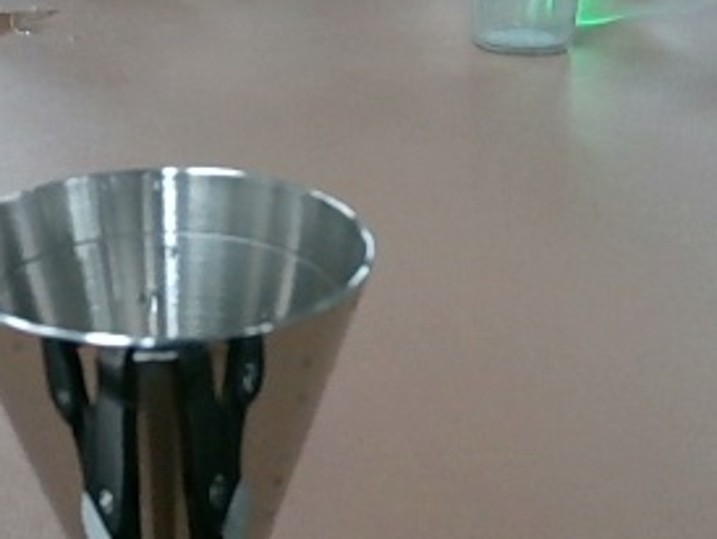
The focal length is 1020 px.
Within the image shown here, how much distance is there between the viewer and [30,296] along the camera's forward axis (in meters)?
0.124

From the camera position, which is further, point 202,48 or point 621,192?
point 202,48

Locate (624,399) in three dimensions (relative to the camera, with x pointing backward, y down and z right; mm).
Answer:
(-303, 37, 76)

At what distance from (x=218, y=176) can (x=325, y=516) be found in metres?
0.133

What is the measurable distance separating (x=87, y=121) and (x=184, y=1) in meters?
0.375

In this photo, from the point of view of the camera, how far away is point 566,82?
2.105 ft

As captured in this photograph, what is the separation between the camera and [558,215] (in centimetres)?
43.4

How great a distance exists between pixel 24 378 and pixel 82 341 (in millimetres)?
10

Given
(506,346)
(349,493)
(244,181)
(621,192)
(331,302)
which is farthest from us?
(621,192)

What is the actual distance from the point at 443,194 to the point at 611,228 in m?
0.073

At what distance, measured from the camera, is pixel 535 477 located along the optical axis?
0.265m

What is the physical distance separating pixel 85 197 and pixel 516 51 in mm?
618

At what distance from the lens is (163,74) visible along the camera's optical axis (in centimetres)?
64.1

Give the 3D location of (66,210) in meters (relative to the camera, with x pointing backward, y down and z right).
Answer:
(-0.130, -0.008, -0.039)

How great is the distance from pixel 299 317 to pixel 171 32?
2.257 feet

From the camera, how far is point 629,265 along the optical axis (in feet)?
1.283

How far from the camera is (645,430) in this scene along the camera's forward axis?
287 mm

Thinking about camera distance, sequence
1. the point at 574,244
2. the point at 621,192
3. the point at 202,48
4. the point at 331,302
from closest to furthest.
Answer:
the point at 331,302 < the point at 574,244 < the point at 621,192 < the point at 202,48

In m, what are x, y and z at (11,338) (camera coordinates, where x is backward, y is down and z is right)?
(-0.099, 0.007, -0.035)

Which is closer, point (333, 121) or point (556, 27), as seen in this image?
point (333, 121)

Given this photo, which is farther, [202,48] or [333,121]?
[202,48]

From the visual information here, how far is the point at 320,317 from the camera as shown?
0.345 feet

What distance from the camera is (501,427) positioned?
28.5 centimetres
